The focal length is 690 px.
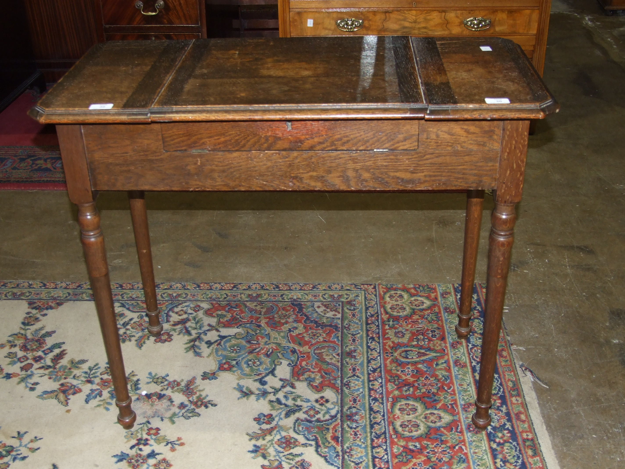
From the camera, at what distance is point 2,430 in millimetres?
2104

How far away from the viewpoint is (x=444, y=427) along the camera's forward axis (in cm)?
208

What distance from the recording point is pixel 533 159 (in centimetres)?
376

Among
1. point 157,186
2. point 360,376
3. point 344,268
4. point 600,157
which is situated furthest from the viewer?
point 600,157

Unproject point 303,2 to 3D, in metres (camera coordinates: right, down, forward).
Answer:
(-0.04, -1.13, 3.37)

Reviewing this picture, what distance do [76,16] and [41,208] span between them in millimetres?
1673

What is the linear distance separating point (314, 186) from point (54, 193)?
7.19 ft

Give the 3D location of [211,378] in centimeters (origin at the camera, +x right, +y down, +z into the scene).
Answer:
(-33, 48, 229)

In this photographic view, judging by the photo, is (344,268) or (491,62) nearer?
(491,62)

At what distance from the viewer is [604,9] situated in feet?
21.0

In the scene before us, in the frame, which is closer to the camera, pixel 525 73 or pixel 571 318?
pixel 525 73

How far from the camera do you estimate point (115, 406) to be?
220 cm

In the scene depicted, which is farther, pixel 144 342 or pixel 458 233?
pixel 458 233

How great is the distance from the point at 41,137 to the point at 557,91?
3300 mm

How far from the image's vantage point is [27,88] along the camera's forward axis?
4598mm

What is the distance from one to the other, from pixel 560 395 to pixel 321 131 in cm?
121

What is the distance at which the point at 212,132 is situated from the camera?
5.51 feet

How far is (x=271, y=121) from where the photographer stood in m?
1.66

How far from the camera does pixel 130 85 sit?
1.79 metres

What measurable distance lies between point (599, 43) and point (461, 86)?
4446mm

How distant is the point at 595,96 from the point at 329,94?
134 inches

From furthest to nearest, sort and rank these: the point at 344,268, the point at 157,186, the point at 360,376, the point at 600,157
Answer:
the point at 600,157 > the point at 344,268 > the point at 360,376 > the point at 157,186

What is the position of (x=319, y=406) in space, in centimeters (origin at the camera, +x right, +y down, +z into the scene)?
(2, 54, 216)
